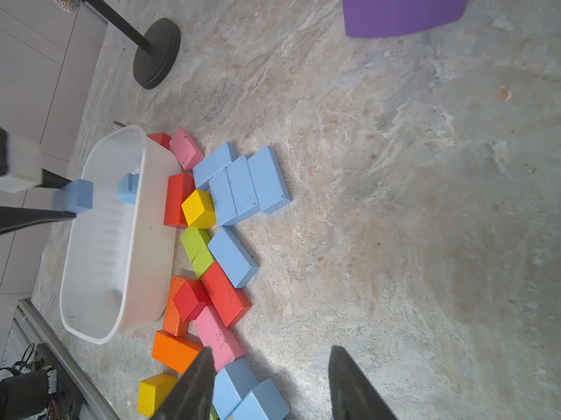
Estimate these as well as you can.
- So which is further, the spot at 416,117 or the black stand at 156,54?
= black stand at 156,54
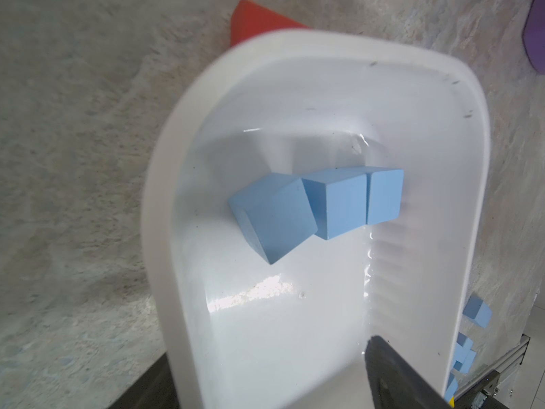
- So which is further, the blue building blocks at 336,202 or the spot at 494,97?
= spot at 494,97
